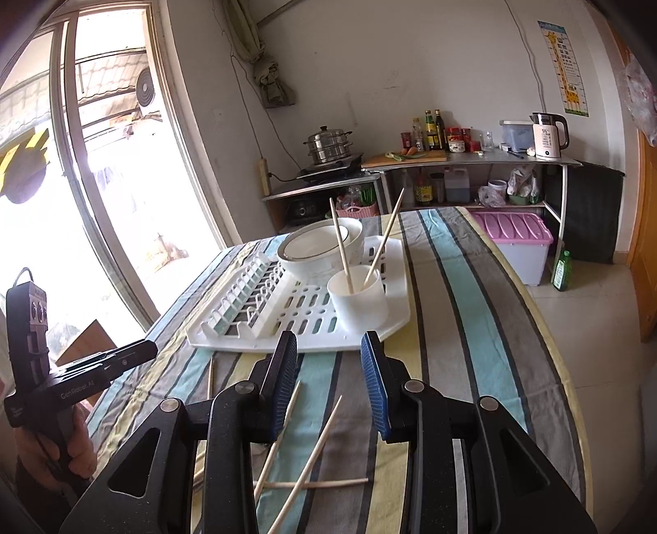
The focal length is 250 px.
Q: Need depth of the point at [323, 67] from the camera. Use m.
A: about 1.273 metres
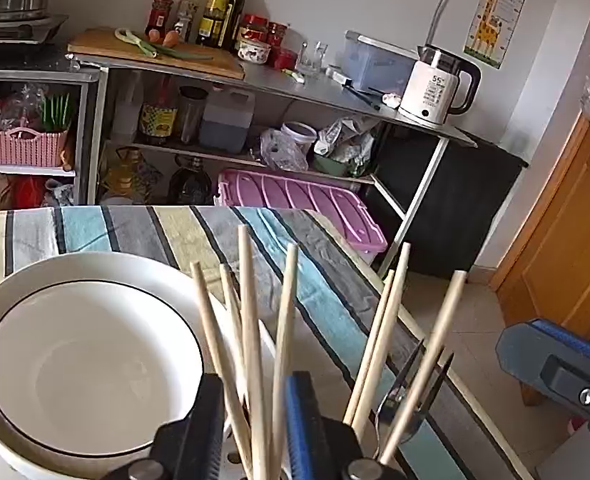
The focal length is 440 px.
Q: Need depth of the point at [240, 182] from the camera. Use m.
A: about 1.449 metres
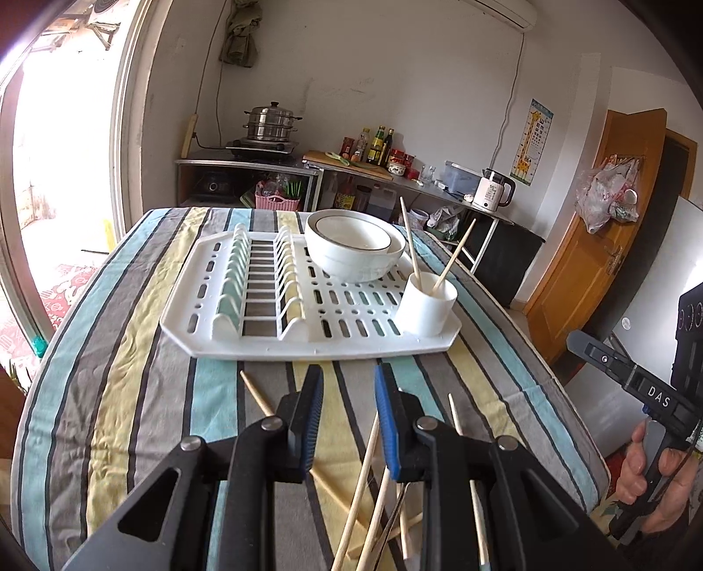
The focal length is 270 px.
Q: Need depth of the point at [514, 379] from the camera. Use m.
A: about 0.334 metres
